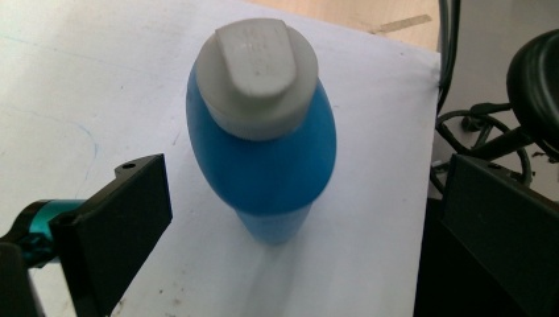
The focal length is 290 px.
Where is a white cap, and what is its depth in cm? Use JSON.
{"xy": [257, 62], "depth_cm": 6.6}
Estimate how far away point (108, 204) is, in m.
0.066
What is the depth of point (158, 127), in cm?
27.9
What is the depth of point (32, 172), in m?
0.257
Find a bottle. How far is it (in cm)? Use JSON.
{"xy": [261, 118], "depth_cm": 7.0}
